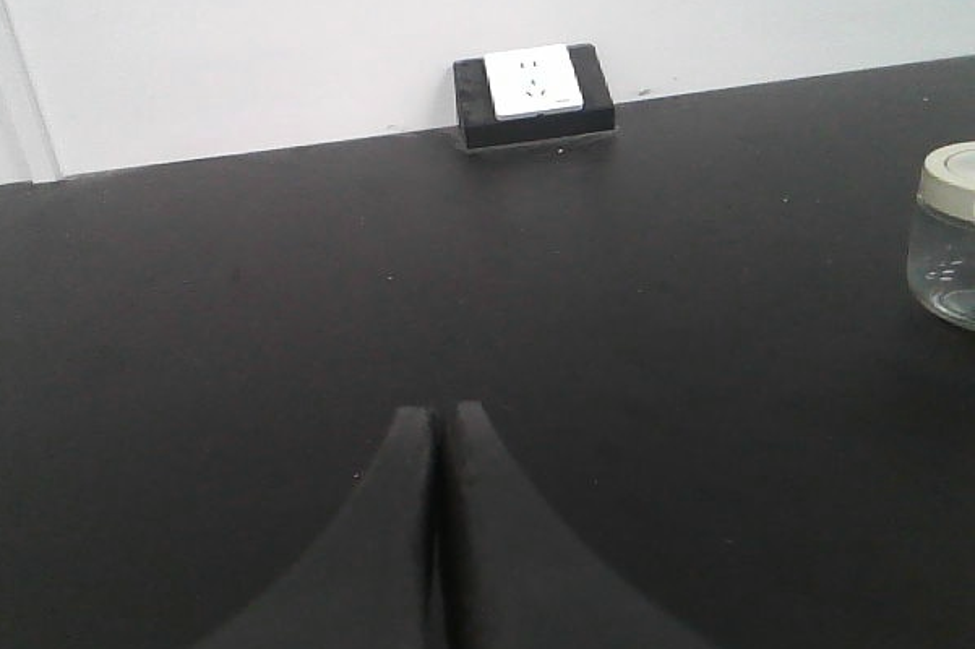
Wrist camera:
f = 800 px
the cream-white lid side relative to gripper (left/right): right
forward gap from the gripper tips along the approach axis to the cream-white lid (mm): 274
